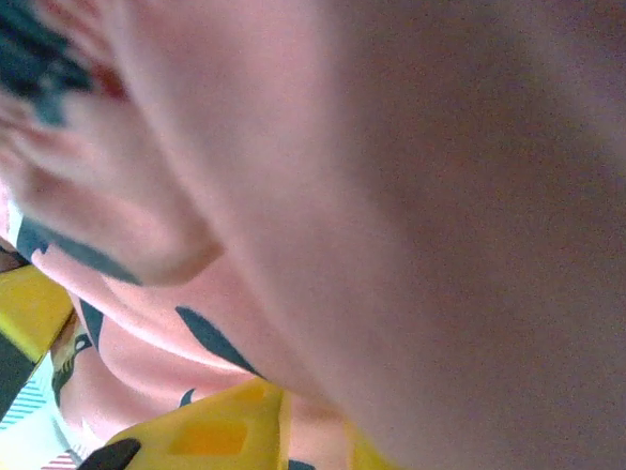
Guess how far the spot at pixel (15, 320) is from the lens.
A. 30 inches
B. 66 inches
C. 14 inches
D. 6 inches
D
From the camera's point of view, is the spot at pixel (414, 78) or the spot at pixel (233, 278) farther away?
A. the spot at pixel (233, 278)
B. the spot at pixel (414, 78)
A
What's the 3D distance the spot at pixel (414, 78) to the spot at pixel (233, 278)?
2 inches
